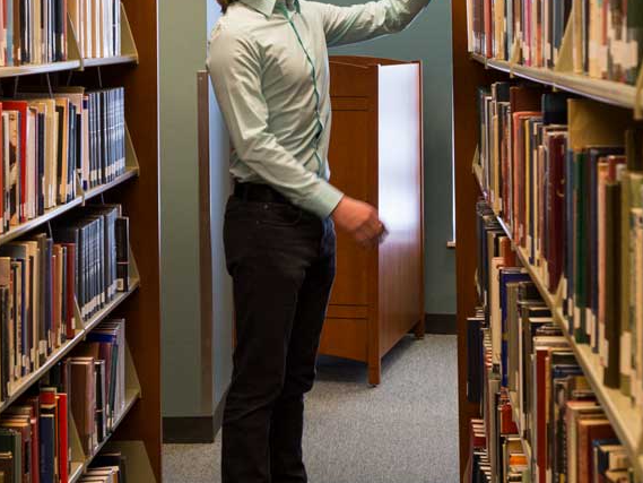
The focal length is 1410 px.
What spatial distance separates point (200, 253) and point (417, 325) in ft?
5.89

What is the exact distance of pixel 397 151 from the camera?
5.81 metres

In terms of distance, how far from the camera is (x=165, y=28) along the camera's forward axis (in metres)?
4.90

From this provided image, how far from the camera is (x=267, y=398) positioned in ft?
11.8

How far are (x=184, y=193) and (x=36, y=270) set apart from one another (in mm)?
1895

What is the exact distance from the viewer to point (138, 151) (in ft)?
13.4

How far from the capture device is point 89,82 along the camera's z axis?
13.4ft

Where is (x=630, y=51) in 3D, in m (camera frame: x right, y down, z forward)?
(0.32, -0.20, 1.46)

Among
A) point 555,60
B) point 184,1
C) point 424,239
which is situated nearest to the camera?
point 555,60

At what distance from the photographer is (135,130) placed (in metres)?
4.07

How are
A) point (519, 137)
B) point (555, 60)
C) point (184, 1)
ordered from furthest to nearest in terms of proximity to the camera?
1. point (184, 1)
2. point (519, 137)
3. point (555, 60)

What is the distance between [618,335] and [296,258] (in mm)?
1977

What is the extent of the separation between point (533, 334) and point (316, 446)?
2464 mm

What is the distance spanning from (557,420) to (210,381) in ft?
9.70

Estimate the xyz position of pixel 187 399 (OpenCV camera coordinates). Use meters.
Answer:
(-0.47, 0.55, 4.98)

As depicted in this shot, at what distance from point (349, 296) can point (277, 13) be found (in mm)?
2174

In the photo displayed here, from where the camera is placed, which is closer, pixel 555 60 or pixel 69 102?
pixel 555 60

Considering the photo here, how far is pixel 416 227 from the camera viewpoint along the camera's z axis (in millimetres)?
6279

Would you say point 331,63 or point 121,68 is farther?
point 331,63

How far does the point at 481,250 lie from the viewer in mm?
3760

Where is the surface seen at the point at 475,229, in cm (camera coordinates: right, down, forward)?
(44, -4, 400)

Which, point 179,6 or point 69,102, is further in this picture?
point 179,6

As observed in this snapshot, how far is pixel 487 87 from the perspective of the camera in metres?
3.95
